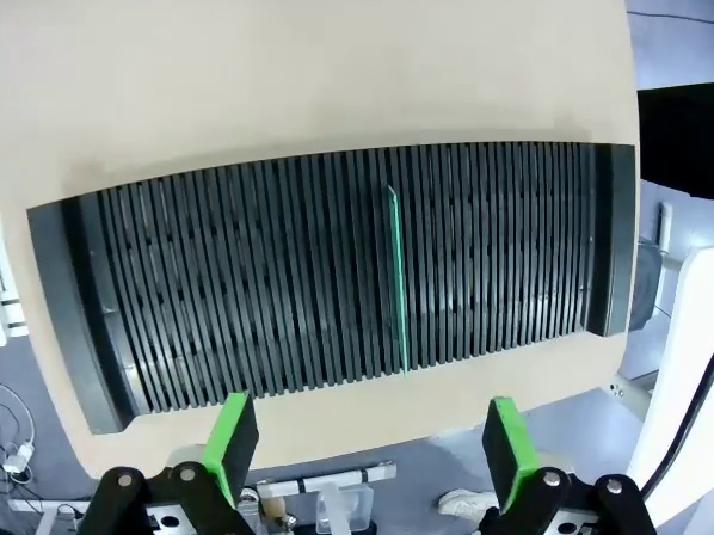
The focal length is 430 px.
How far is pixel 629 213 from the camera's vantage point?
32.5 centimetres

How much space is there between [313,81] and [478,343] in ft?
0.817

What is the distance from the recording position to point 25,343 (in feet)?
3.570

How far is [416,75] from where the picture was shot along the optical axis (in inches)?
12.08

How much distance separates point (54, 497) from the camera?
1219 millimetres

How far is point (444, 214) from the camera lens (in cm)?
31.5

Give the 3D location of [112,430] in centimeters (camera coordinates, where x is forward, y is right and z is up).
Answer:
(26.9, -18.5, -12.1)

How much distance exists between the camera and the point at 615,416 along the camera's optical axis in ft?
5.879

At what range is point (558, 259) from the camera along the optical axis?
0.348m

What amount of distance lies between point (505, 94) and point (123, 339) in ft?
1.180

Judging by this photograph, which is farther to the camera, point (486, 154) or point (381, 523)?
point (381, 523)

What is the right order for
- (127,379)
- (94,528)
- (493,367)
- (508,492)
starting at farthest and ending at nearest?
(493,367) > (127,379) > (508,492) > (94,528)

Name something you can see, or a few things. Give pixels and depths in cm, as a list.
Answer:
- long black ribbed slotted rack [220,286]: 29.0 cm

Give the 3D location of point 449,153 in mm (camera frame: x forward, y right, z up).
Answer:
(307, 69, 86)

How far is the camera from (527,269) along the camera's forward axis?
340mm

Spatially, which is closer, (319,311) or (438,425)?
(319,311)

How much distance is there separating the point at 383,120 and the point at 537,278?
18.6 cm

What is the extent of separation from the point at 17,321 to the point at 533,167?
1.904 feet
